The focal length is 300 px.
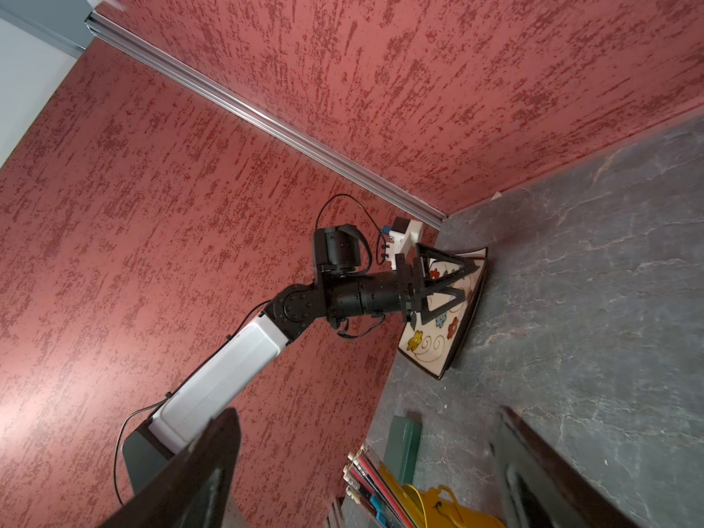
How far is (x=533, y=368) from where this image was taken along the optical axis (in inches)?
14.60

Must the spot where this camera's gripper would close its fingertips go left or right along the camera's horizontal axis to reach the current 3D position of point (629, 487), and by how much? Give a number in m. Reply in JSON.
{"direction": "right", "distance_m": 0.230}

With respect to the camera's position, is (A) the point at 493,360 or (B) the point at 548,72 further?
(A) the point at 493,360

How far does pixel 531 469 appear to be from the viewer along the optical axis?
71 mm

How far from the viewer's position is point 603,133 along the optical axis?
39.9 cm

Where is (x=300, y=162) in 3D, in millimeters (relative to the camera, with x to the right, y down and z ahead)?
(-134, -250, 777)

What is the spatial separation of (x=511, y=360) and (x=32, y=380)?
2.914ft

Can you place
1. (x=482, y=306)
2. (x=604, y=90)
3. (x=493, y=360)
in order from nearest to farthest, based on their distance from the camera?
(x=604, y=90), (x=493, y=360), (x=482, y=306)

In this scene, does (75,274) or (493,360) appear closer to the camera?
(493,360)

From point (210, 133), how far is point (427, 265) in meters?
0.639

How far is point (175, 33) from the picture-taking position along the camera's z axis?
0.597m

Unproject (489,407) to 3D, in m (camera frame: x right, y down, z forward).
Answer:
(0.192, 0.186, 0.411)

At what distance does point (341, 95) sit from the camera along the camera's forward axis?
1.826 feet

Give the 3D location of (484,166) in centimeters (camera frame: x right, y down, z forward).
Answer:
(26.2, -18.0, 57.1)

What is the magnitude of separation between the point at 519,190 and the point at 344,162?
427 millimetres

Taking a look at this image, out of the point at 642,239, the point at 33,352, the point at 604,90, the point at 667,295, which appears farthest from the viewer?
the point at 33,352

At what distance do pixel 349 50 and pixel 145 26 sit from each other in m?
0.484

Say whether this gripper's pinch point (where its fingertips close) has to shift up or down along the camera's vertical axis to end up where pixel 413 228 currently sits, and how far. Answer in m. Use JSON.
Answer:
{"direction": "up", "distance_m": 0.099}

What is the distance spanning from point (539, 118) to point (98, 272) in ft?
2.877

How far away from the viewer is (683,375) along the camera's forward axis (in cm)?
23.8

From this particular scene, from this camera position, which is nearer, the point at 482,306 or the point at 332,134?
the point at 482,306

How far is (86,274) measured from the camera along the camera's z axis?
0.649 metres

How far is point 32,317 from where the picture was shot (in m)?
0.623

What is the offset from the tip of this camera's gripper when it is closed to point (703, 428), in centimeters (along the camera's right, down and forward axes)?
(26.3, 6.8, 12.2)

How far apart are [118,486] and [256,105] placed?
0.837 m

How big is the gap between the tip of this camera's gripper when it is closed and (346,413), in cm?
72.5

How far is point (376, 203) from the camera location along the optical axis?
820mm
